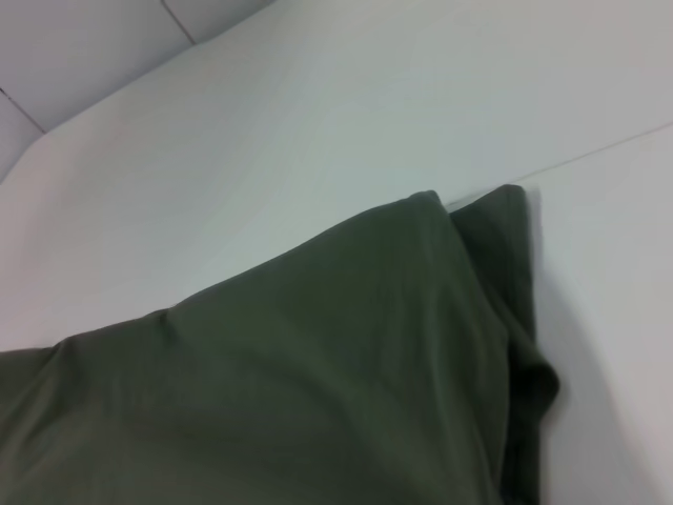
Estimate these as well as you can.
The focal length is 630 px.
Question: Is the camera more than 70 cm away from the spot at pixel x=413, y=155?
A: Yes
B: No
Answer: B

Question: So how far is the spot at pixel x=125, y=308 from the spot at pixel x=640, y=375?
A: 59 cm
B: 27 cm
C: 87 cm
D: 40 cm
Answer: D

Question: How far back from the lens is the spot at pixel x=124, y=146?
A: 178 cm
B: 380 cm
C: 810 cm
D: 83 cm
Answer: D

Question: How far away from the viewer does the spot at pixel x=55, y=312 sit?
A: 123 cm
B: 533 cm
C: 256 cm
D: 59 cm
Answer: D

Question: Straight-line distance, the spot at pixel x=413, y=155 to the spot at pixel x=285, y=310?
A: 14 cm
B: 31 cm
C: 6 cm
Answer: A

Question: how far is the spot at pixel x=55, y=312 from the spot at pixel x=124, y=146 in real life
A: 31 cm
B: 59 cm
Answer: A

